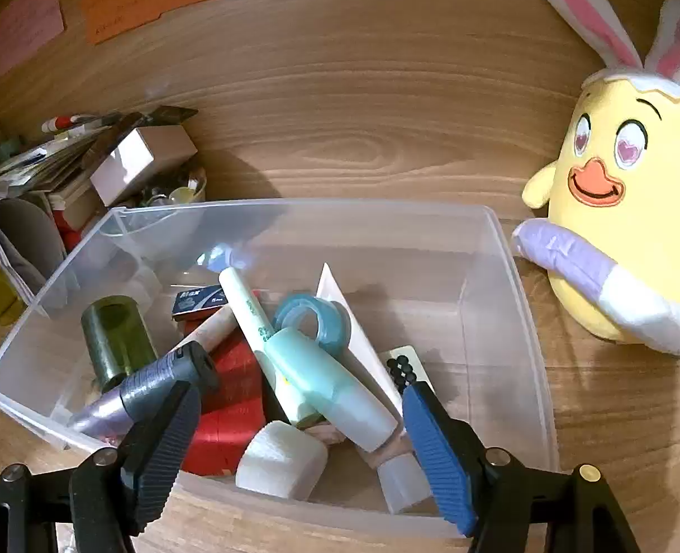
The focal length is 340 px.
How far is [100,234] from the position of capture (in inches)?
7.80

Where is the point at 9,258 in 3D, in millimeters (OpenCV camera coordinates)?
(-270, -22, 187)

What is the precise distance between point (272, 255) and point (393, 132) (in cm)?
14.5

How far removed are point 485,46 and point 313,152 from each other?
0.17 m

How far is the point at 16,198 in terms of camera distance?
185 millimetres

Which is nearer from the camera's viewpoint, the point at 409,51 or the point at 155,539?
the point at 155,539

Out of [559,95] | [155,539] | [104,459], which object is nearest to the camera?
[104,459]

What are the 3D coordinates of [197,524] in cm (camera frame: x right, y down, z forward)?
(-6.8, 12.4, 12.9)

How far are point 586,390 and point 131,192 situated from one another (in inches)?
14.68

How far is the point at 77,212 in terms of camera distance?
23.9 centimetres

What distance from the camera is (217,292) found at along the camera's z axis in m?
0.23

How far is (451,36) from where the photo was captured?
0.666ft

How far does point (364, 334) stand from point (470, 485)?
0.384 feet

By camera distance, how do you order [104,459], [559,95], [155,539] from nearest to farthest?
[104,459], [155,539], [559,95]

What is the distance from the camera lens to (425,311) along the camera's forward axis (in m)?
0.23

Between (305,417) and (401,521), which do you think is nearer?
(401,521)

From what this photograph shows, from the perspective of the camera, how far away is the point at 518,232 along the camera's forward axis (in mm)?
211

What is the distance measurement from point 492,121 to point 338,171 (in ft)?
0.47

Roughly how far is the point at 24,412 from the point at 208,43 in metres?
0.29

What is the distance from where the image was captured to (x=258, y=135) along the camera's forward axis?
0.28 meters

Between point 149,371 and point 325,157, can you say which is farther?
point 325,157

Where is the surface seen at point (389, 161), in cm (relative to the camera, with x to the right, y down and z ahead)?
(4.4, -9.8, 28.3)

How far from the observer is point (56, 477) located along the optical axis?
0.174 ft
